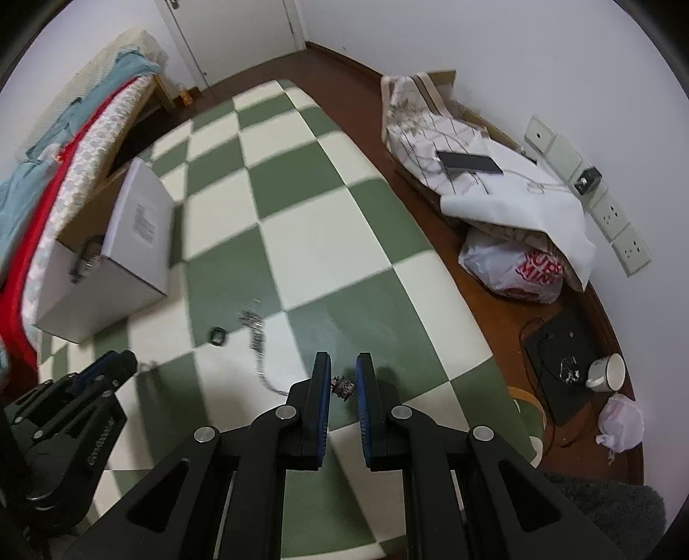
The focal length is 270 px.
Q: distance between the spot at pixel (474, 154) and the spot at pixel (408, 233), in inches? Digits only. 21.3
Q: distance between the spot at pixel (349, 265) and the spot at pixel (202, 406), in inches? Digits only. 5.6
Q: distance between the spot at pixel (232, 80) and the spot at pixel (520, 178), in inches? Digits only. 83.9
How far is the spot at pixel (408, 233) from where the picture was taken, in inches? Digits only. 7.2
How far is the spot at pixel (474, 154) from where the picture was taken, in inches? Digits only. 21.0
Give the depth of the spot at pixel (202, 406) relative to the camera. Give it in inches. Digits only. 6.1
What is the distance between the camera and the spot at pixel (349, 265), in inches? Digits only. 7.0
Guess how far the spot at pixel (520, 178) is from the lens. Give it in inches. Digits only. 18.2
